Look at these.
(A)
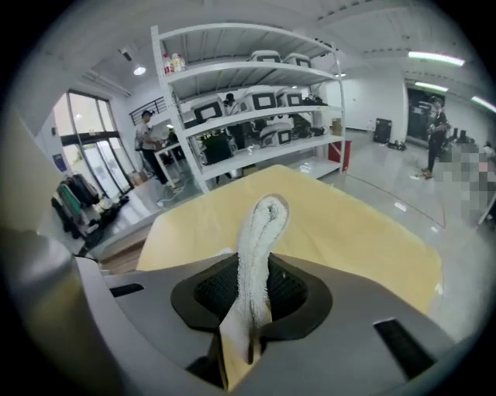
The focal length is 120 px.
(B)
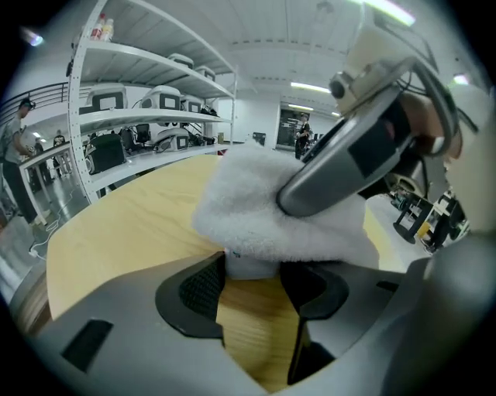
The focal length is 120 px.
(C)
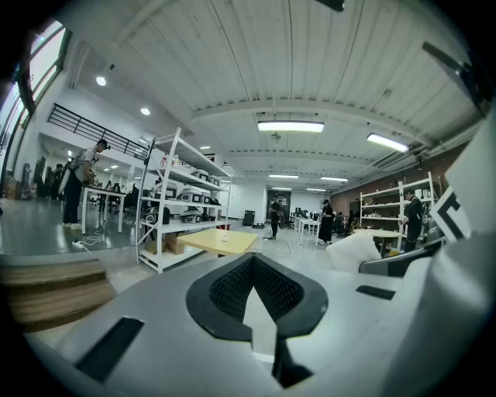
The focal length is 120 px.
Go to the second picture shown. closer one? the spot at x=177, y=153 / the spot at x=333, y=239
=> When the spot at x=177, y=153 and the spot at x=333, y=239 are compared by distance to the camera, the closer is the spot at x=333, y=239.
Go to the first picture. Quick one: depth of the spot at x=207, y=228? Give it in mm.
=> The range from the camera to the spot at x=207, y=228 is 288 millimeters.
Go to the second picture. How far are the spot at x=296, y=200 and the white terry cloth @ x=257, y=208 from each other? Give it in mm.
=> A straight line from the spot at x=296, y=200 to the white terry cloth @ x=257, y=208 would be 32 millimeters long.
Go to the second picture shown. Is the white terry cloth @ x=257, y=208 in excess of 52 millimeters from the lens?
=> Yes
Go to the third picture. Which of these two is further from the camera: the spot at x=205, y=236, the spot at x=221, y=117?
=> Between the spot at x=205, y=236 and the spot at x=221, y=117, the greater distance from the camera belongs to the spot at x=221, y=117.
